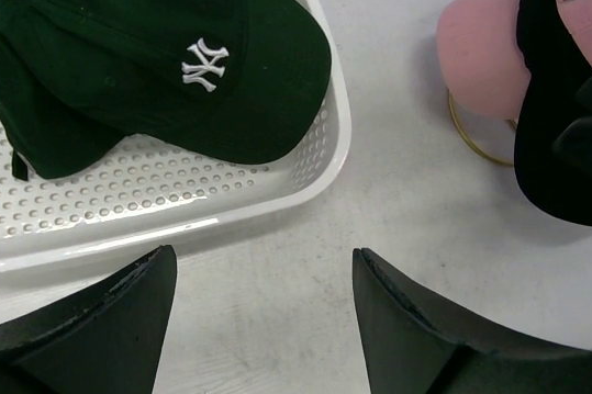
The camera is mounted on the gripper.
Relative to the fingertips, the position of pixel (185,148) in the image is higher.
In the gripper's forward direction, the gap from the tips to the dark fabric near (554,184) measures 19.3 cm.
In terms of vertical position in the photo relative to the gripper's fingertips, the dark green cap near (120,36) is further up.
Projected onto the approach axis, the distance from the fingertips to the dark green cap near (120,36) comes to 16.9 cm.
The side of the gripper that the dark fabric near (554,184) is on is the right.
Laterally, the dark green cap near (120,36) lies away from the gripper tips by 9.7 cm to the left.
